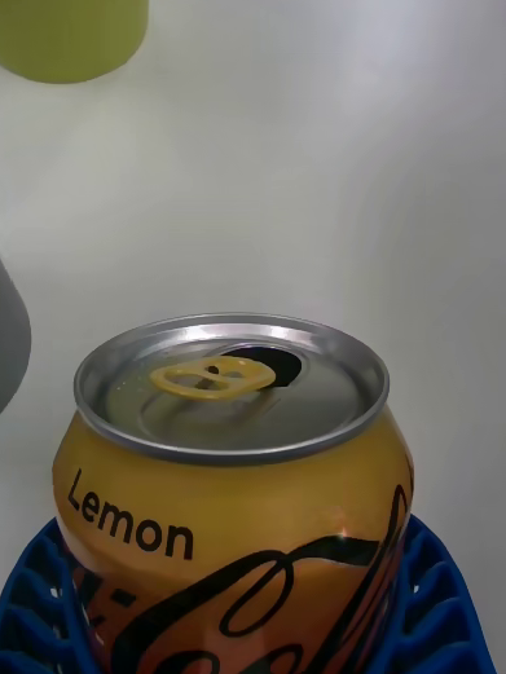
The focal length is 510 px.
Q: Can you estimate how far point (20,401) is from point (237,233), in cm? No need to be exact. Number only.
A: 21
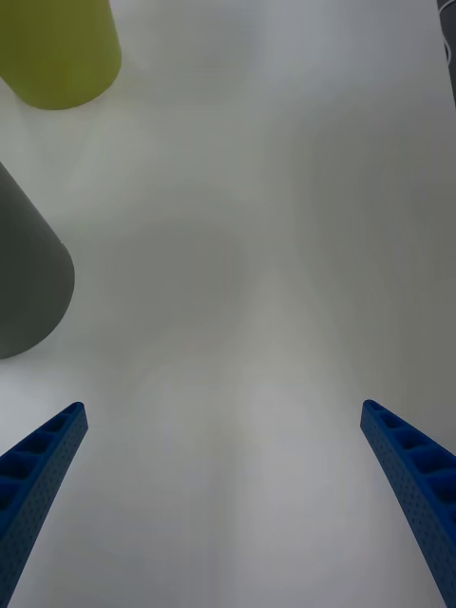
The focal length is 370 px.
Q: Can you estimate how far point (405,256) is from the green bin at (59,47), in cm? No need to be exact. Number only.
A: 45
